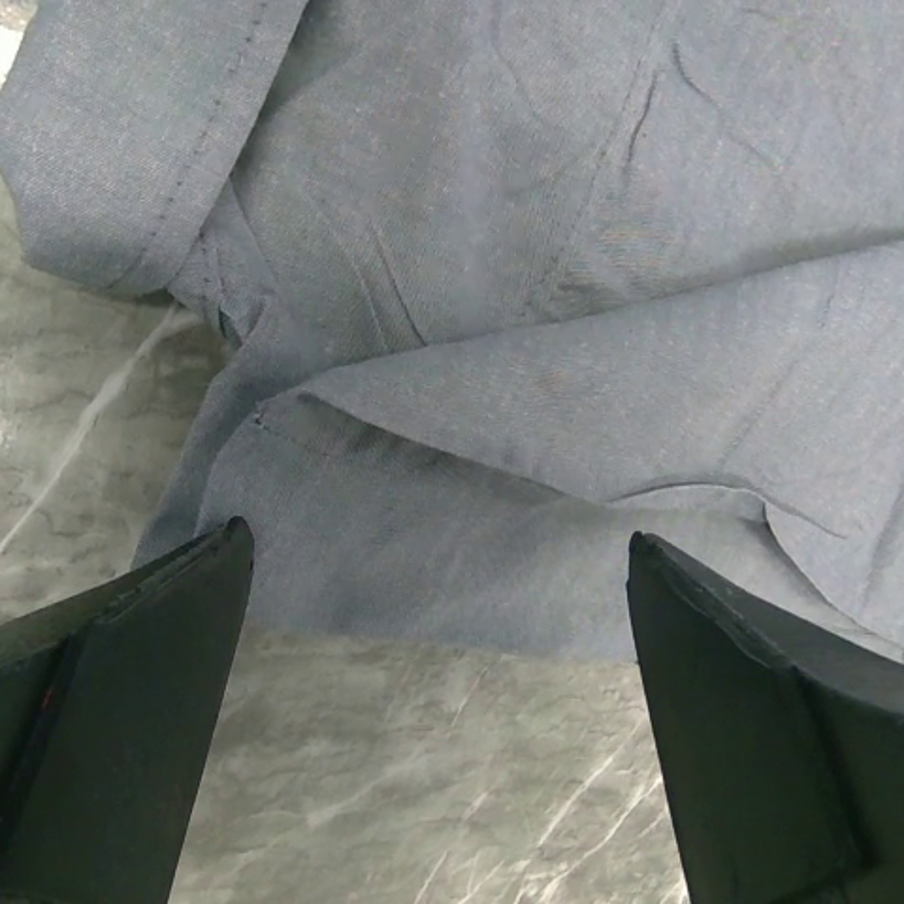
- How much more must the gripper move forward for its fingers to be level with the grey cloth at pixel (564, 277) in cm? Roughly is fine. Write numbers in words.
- Eight centimetres
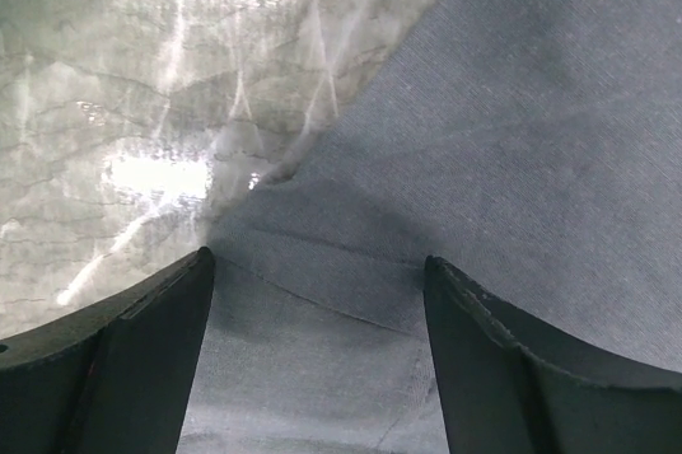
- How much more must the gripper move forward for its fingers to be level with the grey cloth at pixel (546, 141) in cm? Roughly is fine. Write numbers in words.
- Two centimetres
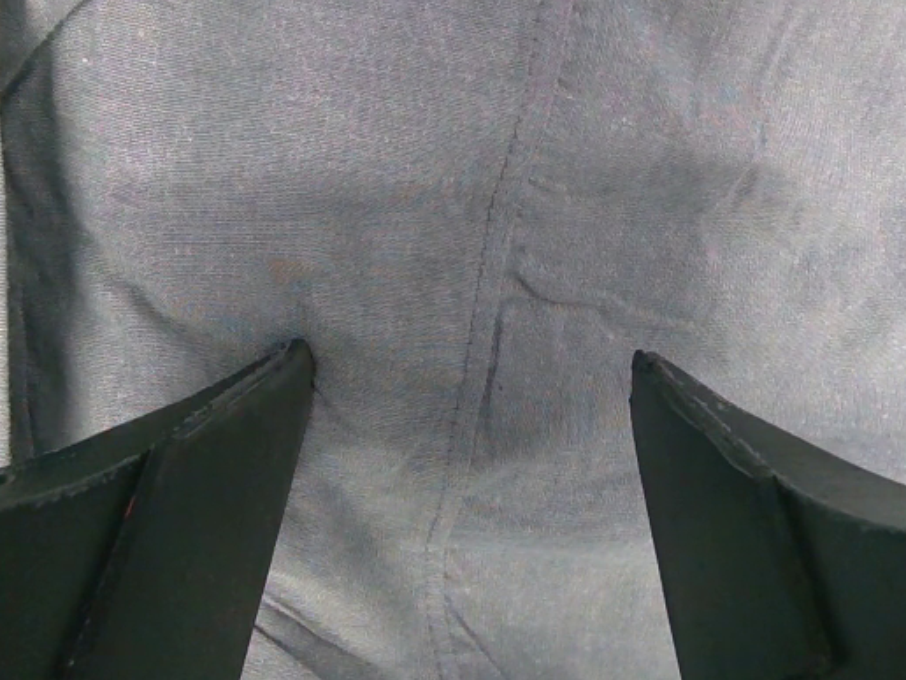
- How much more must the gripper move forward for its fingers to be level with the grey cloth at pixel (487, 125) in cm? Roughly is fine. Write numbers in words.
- Three centimetres
